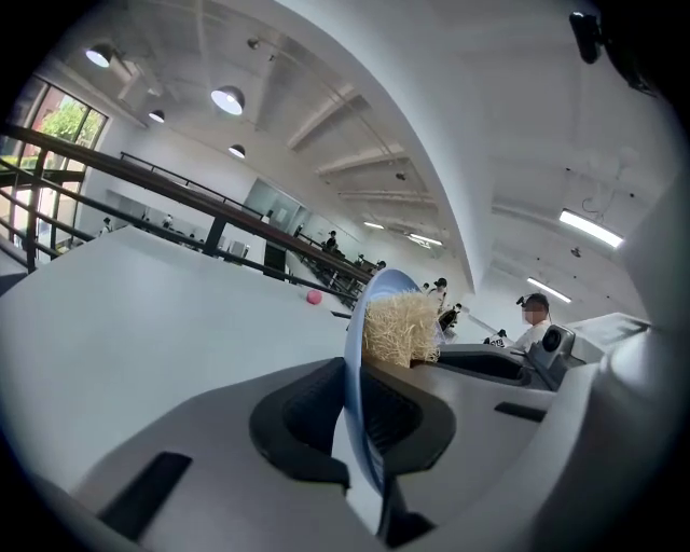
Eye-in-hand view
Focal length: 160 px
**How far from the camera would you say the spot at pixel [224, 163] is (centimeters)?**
Maybe 417 centimetres.

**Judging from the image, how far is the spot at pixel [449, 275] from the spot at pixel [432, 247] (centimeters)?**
About 117 centimetres apart.

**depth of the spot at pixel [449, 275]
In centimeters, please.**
The depth is 518 centimetres.

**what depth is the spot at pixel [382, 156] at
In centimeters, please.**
Maybe 326 centimetres.

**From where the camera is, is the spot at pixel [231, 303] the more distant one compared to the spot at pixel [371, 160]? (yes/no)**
no

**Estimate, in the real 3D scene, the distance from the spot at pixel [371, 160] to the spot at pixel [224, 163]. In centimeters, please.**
Around 496 centimetres, point to point.

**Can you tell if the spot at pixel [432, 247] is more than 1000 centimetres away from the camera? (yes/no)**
no

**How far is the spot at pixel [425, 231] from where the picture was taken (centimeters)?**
Around 516 centimetres.

